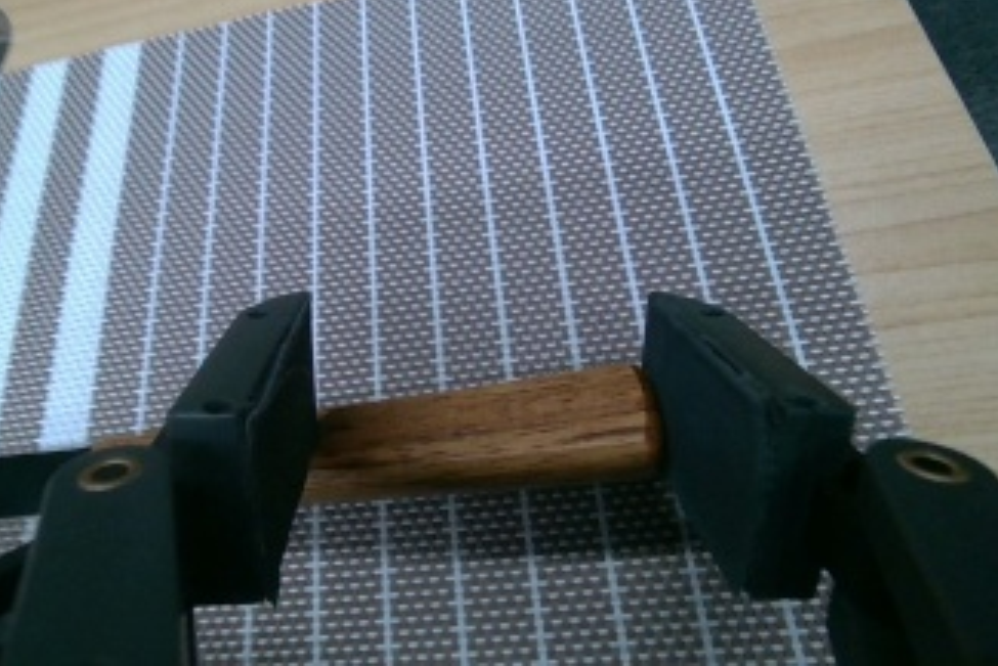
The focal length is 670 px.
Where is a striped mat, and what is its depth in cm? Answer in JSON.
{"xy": [468, 161], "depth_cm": 14.9}
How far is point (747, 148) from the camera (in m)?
0.137
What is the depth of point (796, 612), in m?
0.103
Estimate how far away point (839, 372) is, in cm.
11.7
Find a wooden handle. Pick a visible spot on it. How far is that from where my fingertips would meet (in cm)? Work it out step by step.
Where the fingertips would meet: pixel (478, 348), depth ~ 11.2 cm
Wooden handle: pixel (483, 428), depth ~ 9.3 cm
Ahead = object depth - fingertip depth = 9.3 - 11.2 = -1.9 cm
Right of the fingertips ~ -0.1 cm
Down from the fingertips ~ 1.0 cm
Total distance = sqrt(ahead**2 + right**2 + down**2) = sqrt((-1.9)**2 + (-0.1)**2 + 1.0**2) = 2.1 cm
